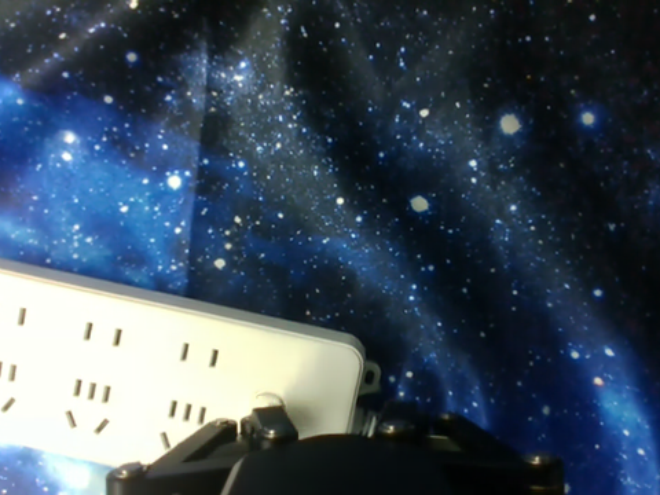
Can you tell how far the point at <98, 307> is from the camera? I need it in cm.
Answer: roughly 26.7 cm
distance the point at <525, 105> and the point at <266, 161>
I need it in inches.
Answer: roughly 4.7 in
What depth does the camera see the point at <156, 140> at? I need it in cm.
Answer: roughly 28.8 cm
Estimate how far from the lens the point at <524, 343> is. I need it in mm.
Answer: roughly 280 mm
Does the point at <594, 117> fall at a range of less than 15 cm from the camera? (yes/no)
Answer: no
